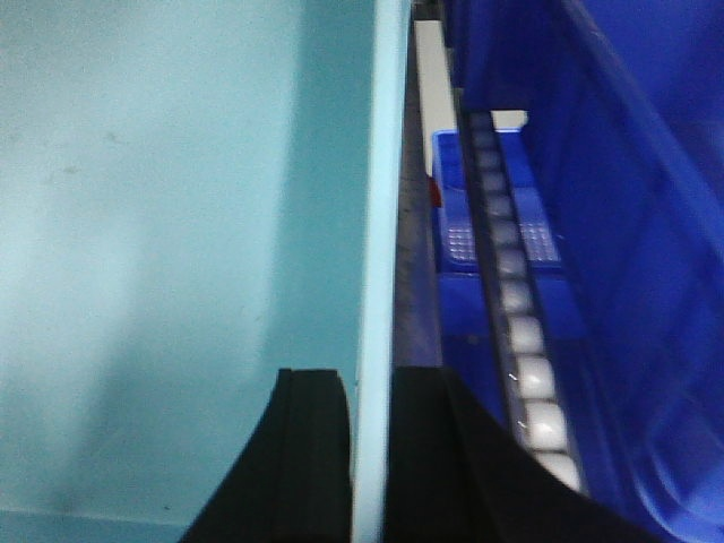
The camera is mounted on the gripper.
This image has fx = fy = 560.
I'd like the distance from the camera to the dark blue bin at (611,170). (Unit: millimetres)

I'd say 389 millimetres.

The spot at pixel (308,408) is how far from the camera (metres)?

Looks like 0.097 metres.

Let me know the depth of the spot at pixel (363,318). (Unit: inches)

5.4 inches or so.

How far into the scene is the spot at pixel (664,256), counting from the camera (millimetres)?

The depth is 316 millimetres.

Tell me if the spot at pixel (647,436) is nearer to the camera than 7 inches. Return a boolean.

False

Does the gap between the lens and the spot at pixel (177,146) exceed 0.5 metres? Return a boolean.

False

